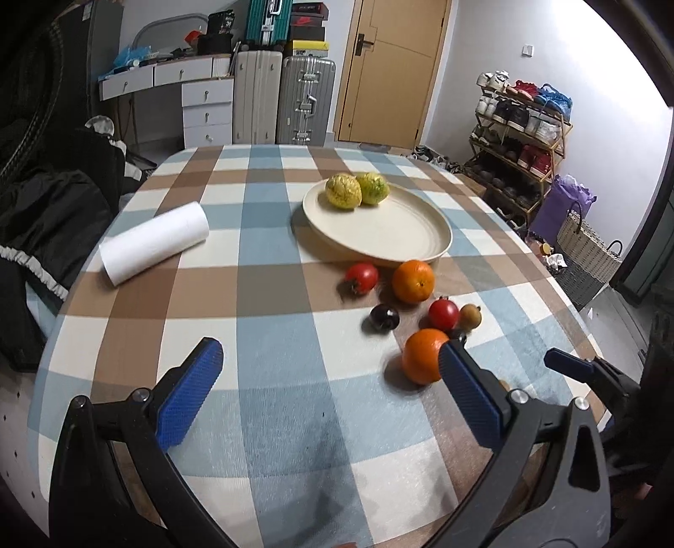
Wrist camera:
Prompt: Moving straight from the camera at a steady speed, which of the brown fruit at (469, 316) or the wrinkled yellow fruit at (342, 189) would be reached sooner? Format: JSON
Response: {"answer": "the brown fruit"}

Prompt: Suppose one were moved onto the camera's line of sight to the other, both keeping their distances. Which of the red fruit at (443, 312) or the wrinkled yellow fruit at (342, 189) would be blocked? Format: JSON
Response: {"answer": "the wrinkled yellow fruit"}

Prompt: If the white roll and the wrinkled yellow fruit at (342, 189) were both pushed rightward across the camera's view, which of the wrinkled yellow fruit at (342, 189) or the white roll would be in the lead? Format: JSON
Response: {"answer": "the wrinkled yellow fruit"}

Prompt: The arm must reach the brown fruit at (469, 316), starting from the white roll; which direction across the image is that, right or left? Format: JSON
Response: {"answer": "right"}

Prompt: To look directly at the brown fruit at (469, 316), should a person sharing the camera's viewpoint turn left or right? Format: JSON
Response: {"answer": "right"}

